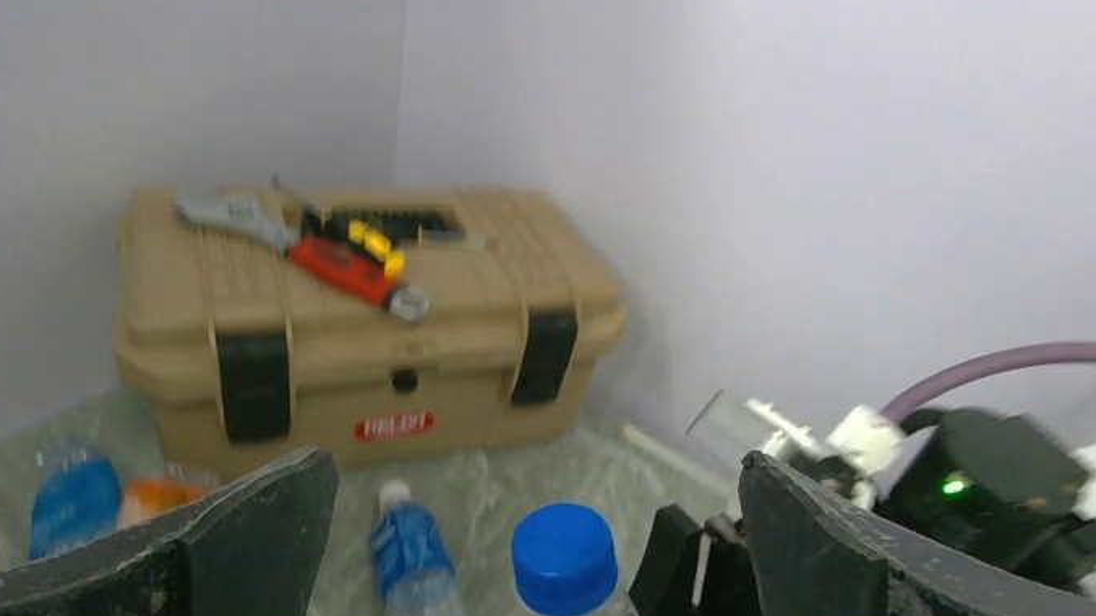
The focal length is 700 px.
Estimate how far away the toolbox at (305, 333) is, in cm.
59.0
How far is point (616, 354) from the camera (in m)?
0.876
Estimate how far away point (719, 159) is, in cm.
69.5
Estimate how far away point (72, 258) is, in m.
0.637
